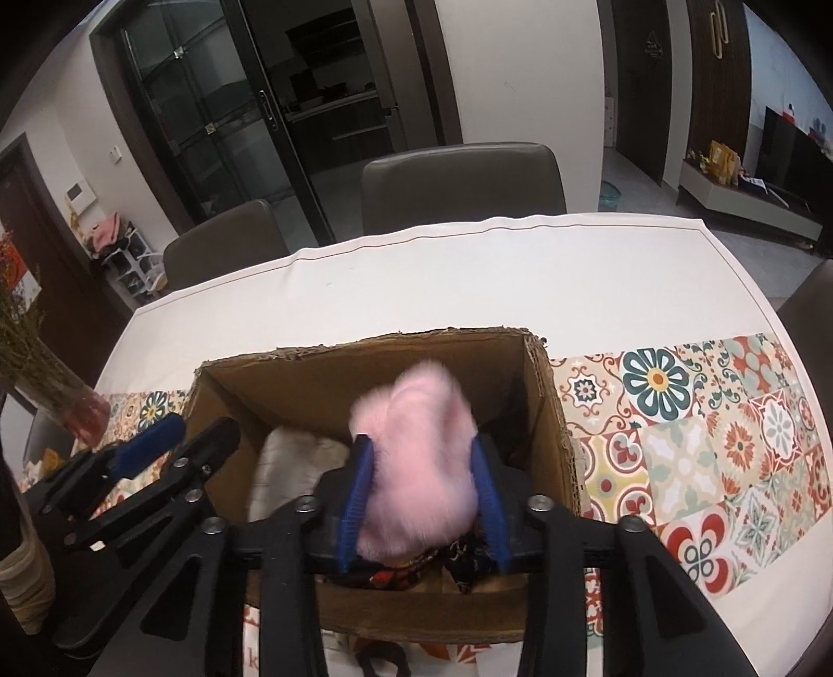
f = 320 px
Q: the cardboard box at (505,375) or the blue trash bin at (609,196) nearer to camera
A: cardboard box
